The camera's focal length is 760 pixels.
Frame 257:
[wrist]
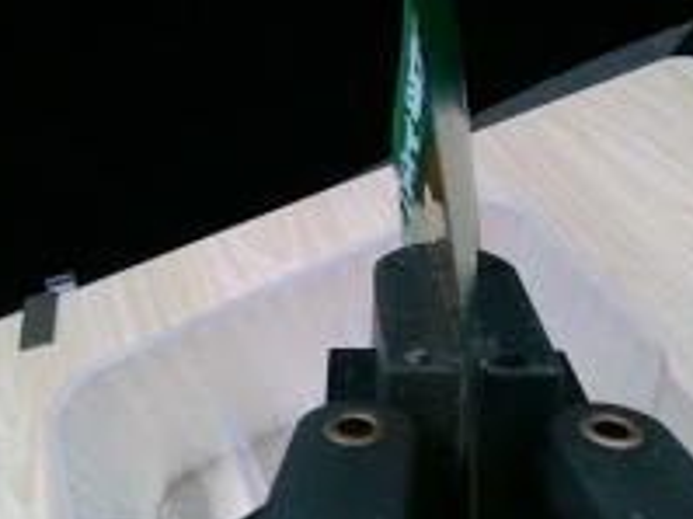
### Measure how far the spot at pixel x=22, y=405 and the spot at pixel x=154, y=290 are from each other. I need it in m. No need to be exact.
0.10

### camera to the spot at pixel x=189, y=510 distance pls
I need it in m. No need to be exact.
0.38

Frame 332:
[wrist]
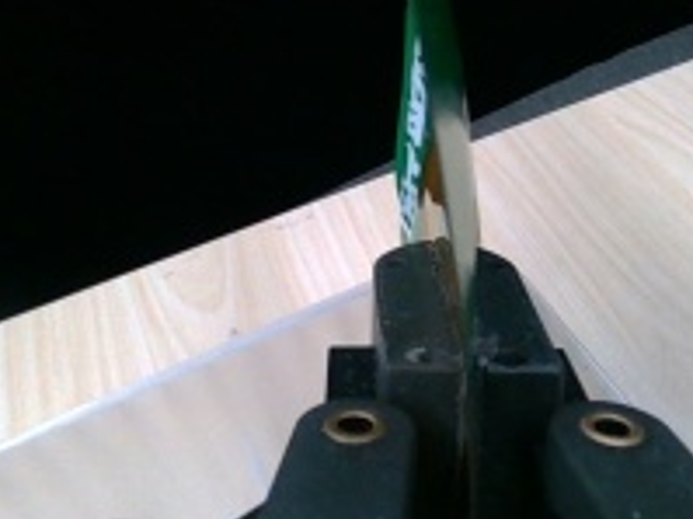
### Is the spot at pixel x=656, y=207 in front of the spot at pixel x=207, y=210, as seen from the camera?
Yep.

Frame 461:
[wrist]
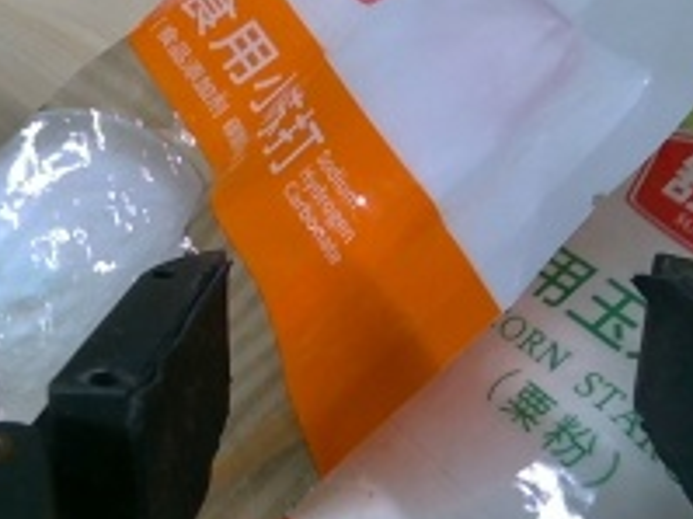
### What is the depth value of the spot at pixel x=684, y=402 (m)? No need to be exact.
0.08

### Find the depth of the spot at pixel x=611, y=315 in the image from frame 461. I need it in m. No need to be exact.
0.12

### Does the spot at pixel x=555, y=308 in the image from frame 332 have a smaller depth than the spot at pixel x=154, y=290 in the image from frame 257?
Yep.

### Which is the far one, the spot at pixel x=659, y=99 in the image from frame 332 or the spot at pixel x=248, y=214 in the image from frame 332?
spot at pixel x=248, y=214 in the image from frame 332

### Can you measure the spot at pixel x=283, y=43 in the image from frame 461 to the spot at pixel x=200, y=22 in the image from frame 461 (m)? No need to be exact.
0.02

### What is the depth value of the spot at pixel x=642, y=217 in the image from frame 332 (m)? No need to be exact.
0.36

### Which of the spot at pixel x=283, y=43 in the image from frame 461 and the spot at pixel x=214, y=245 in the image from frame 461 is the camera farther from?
spot at pixel x=283, y=43 in the image from frame 461

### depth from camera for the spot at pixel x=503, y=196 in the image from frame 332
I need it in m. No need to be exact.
0.38

